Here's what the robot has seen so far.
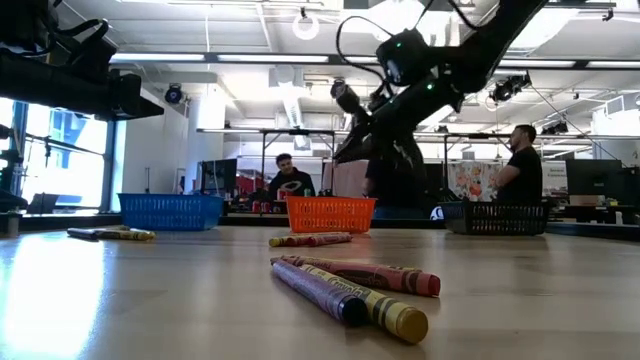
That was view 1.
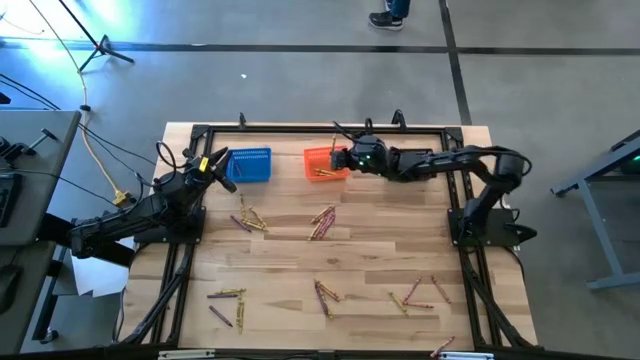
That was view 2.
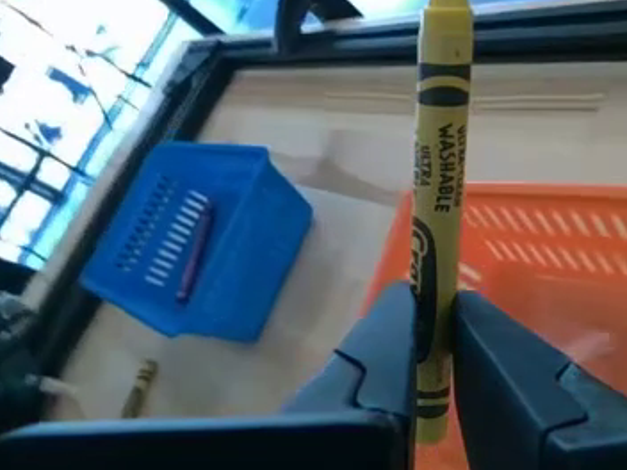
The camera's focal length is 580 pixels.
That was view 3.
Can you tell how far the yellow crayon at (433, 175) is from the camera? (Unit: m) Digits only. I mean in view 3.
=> 0.093
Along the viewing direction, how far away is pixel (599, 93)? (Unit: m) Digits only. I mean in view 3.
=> 0.254
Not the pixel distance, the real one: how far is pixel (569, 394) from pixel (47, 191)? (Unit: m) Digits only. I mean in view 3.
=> 3.700
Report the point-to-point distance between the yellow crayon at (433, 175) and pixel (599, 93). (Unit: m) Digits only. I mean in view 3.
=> 0.206
